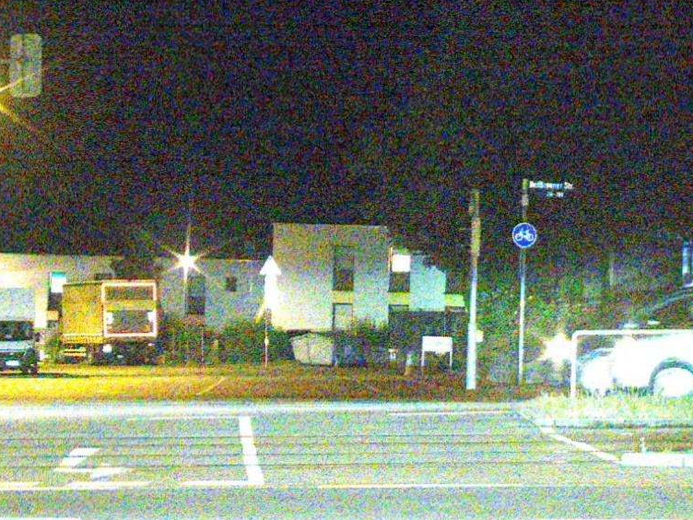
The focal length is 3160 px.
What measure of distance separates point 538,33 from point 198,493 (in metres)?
36.8

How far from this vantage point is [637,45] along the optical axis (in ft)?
190

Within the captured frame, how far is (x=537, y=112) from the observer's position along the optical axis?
58918 mm

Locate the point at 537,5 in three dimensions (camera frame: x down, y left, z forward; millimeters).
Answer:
(-4726, -3589, 59151)

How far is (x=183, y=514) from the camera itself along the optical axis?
20823mm

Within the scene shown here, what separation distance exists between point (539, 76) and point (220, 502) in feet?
122

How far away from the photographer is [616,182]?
58.2 metres

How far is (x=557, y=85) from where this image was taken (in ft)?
192

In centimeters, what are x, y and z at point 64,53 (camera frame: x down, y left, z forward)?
(-343, 473, 5300)

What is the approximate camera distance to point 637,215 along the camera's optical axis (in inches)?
2326

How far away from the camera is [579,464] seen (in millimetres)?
26251

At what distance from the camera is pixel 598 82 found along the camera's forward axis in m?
57.7

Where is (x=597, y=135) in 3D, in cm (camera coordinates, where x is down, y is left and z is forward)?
(-228, -462, 5806)

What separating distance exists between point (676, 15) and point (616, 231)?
420 centimetres

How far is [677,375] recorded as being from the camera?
36.0 meters
